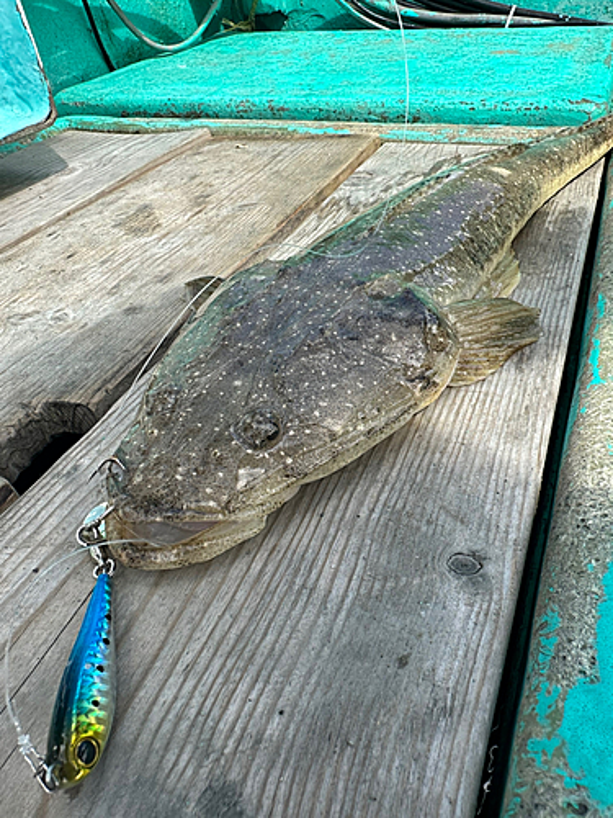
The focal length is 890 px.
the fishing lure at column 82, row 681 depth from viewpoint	0.271 meters
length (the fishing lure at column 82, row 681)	0.085 meters
